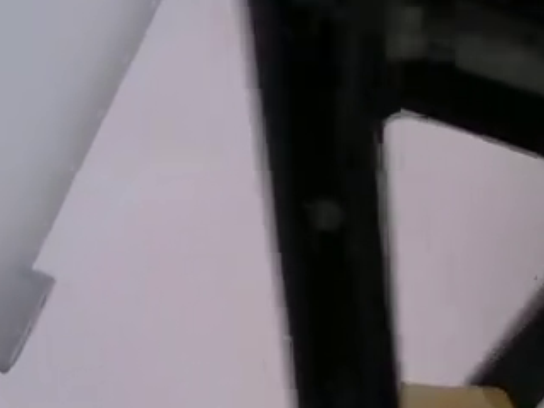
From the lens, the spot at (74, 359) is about 39.5 cm away.
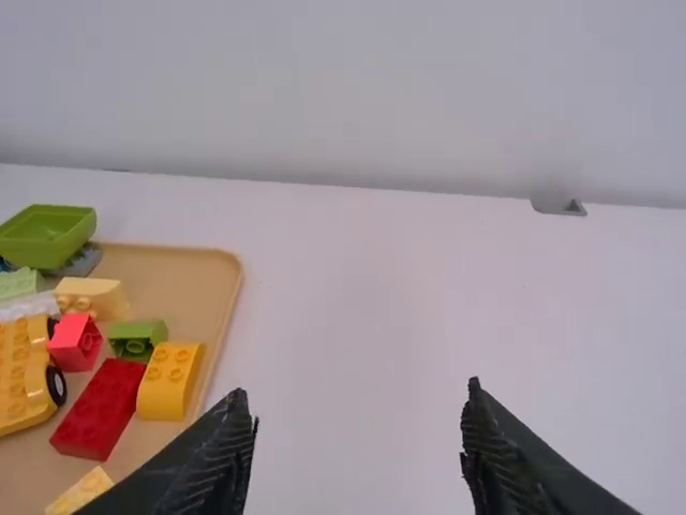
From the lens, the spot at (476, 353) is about 35.1 cm away.
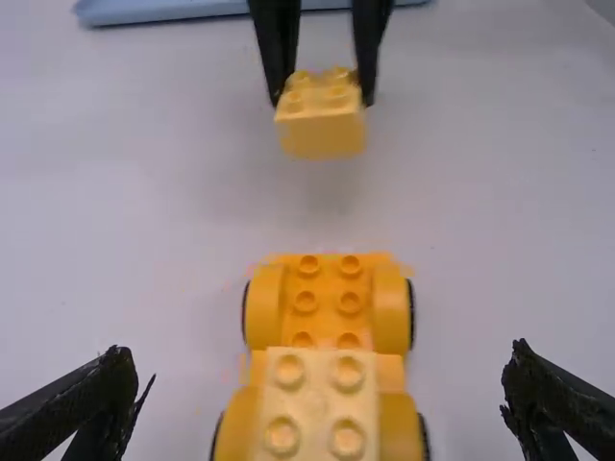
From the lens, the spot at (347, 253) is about 17.7 cm away.
